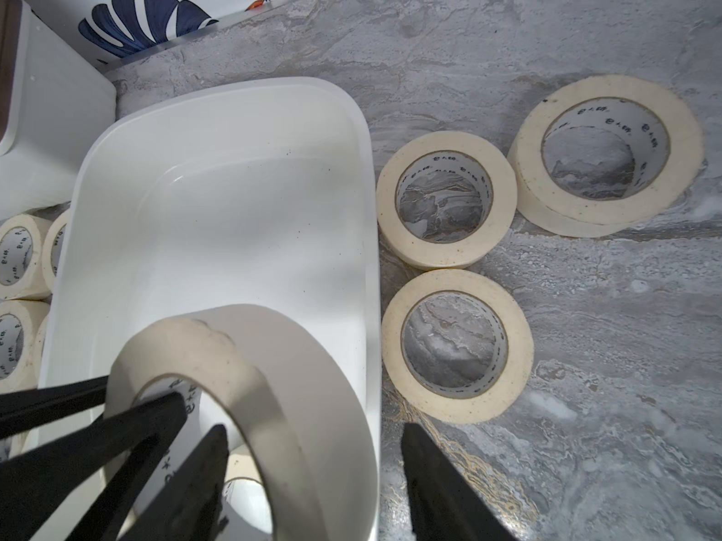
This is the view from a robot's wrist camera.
Would you say the cream art tape roll located at x=626, y=105 is less than 700 mm from the gripper's fingertips?

yes

